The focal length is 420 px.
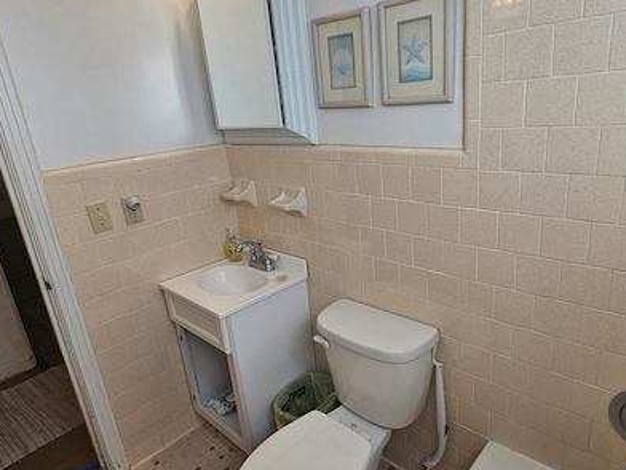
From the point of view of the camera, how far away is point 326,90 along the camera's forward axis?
4.67 ft

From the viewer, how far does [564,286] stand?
3.41ft

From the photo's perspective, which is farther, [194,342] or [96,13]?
[194,342]

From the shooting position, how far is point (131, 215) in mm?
1714

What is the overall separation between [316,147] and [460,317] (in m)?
0.76

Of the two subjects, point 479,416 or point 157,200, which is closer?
point 479,416

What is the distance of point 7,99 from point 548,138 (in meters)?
1.58

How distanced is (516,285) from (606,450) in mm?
506

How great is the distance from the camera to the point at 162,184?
5.86 ft

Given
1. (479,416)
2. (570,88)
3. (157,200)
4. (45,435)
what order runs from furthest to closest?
(45,435), (157,200), (479,416), (570,88)

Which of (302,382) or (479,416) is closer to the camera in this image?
(479,416)

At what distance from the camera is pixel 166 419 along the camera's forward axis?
1.97 metres

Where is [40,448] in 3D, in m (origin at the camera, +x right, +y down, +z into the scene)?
(-1.25, 0.99, 2.04)

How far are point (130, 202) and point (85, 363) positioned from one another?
0.65 meters

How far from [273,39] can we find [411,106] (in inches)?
21.2

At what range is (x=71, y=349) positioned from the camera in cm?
166

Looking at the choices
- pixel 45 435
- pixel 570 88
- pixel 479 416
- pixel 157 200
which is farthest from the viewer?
pixel 45 435

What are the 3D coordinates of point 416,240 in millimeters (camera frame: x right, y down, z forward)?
(335, 19, 1327)

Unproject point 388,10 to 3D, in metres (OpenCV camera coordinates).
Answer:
(0.22, -0.63, 1.18)

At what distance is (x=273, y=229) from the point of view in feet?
6.10

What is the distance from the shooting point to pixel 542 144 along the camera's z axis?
0.99 metres

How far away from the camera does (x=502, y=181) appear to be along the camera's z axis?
1083 millimetres

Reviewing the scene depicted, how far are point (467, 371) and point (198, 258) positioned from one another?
124cm
